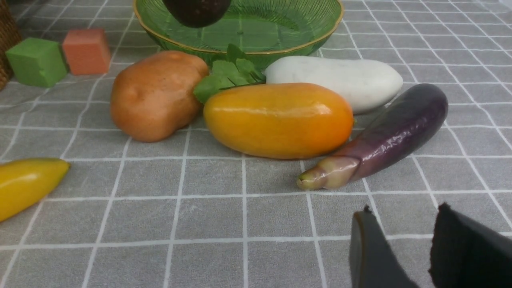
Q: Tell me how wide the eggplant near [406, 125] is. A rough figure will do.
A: 3 cm
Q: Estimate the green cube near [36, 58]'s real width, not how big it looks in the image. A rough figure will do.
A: 5 cm
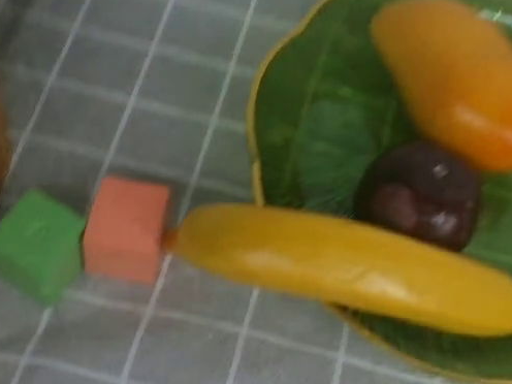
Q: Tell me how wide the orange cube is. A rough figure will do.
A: 4 cm
